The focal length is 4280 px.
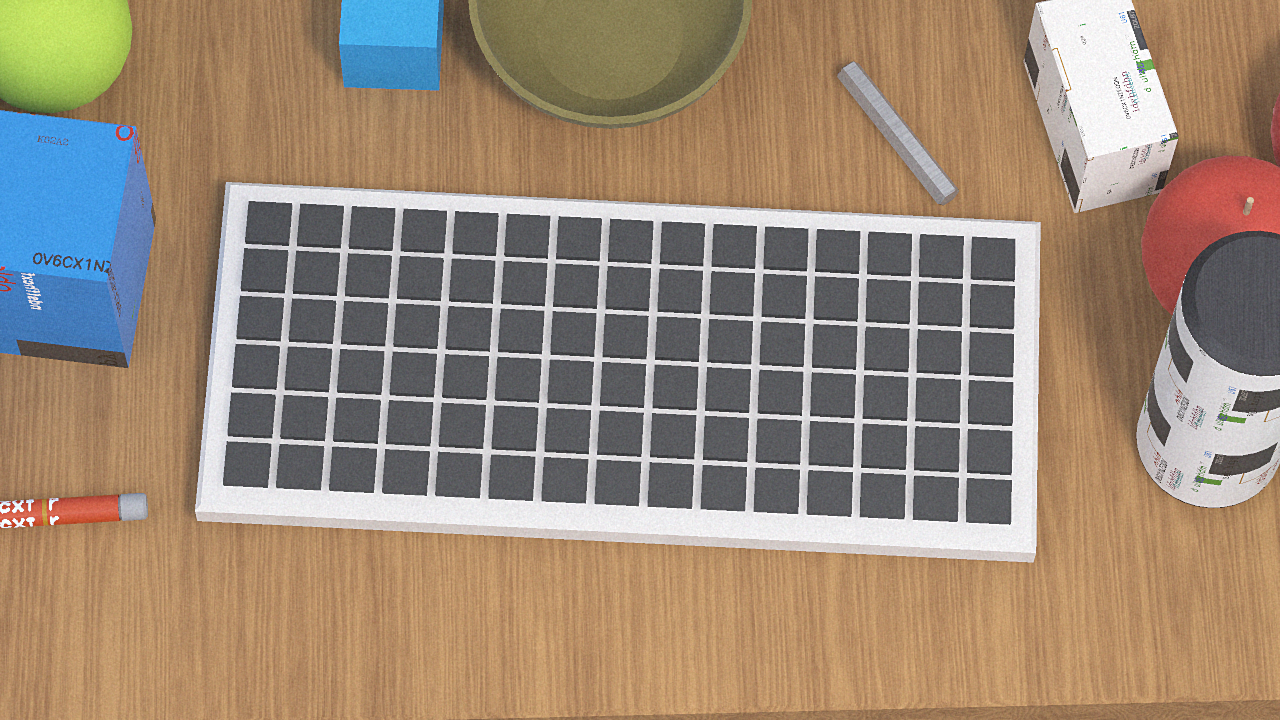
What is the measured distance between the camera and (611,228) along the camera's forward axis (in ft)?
5.152

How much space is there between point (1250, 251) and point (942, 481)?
15.6 cm

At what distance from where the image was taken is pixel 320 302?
61.32 inches

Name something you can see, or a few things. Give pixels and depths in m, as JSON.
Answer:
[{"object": "can", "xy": [1218, 378], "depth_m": 1.441}]

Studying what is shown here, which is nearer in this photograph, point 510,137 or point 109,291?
point 109,291

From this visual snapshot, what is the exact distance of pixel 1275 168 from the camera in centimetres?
154.5

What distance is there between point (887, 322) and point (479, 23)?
18.7cm

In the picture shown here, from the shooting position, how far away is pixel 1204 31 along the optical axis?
5.327ft

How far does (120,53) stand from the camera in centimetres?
157.7

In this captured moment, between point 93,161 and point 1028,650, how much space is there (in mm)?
374

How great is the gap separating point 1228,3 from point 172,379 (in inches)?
16.72

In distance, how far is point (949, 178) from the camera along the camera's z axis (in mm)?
1593

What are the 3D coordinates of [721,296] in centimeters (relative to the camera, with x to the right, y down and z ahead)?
(3.0, -2.3, 156.0)

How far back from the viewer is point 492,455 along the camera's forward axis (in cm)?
153.5

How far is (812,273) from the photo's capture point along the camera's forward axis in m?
1.568

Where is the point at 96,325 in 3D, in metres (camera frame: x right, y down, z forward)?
(-0.194, -0.012, 1.530)
